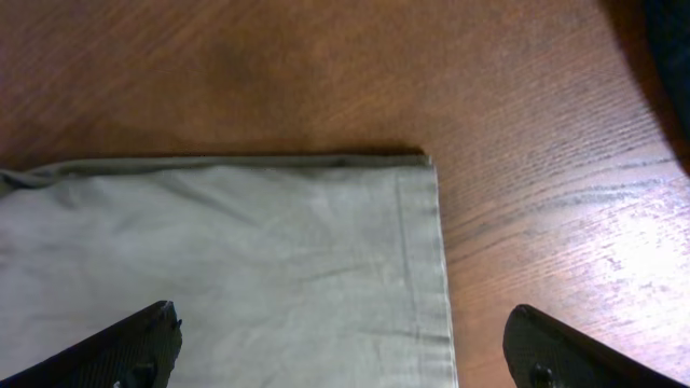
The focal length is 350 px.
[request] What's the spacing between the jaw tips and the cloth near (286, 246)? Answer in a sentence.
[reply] The gap from the gripper tips to the cloth near (286, 246) is around 0.123 metres.
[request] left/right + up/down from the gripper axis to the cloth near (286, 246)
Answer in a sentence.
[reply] To line the gripper up with the cloth near (286, 246) in its own frame, it should move 0.034 metres to the left and 0.047 metres down.
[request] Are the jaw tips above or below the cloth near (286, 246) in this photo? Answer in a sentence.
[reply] The jaw tips appear below the cloth near (286, 246) in the photo.
